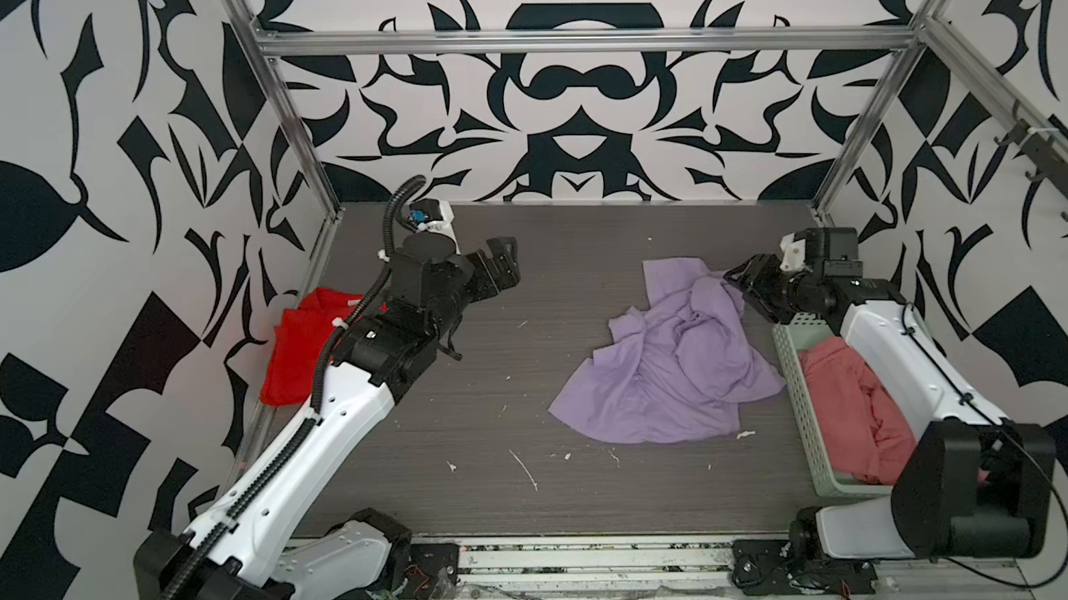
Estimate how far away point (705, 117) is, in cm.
111.1
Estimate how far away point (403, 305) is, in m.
0.547
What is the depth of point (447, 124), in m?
1.109
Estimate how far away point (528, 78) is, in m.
1.041
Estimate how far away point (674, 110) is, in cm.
109.2
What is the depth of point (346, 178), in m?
1.222
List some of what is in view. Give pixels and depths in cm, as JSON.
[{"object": "aluminium frame back crossbar", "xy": [273, 45], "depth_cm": 95.3}]
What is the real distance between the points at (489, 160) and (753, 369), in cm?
70.2
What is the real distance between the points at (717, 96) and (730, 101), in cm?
2.9
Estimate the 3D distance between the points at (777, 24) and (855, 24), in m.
0.143
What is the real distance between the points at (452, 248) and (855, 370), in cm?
73.1
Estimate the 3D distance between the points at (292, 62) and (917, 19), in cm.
116.5
